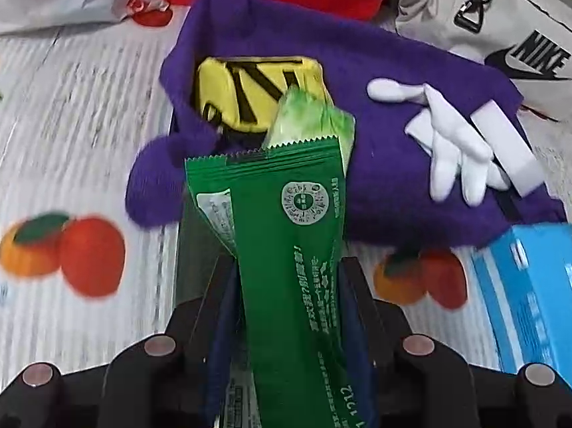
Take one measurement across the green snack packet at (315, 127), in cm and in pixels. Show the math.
Actual size ≈ 5.5 cm
Edges: (276, 116), (353, 138)
Apparent size = √((353 − 276)² + (138 − 116)²) = 80 px
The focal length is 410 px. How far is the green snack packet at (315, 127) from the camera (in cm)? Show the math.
Depth = focal length × actual size / apparent size = 410 × 5.5 / 80 = 28.2 cm
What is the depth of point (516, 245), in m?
0.254
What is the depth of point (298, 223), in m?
0.117
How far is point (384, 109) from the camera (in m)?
0.361
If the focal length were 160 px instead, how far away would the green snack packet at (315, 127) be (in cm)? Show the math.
Depth = focal length × actual size / apparent size = 160 × 5.5 / 80 = 11.0 cm
